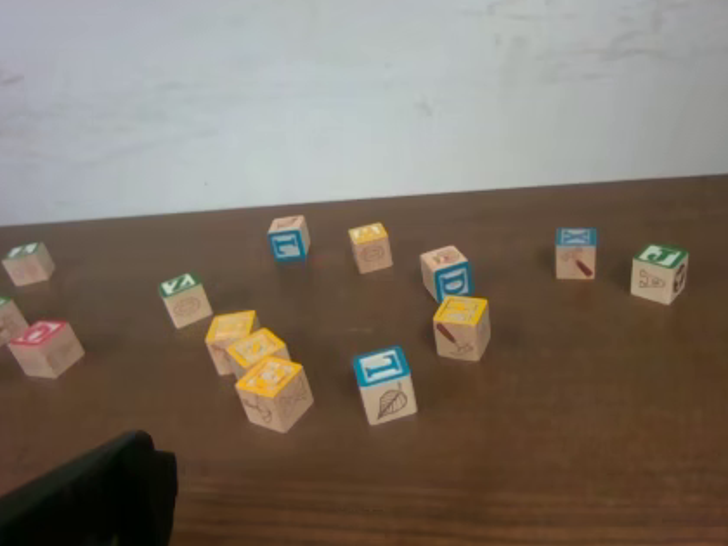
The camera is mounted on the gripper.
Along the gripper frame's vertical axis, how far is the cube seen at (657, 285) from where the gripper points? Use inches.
4.6 inches down
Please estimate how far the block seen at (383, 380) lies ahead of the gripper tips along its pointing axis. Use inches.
roughly 7.8 inches
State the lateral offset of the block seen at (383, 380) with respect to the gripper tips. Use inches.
1.2 inches to the left
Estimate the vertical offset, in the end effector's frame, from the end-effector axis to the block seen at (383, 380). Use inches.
5.1 inches down
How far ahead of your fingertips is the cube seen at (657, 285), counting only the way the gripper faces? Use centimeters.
roughly 29.8 centimeters
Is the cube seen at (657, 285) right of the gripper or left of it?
right
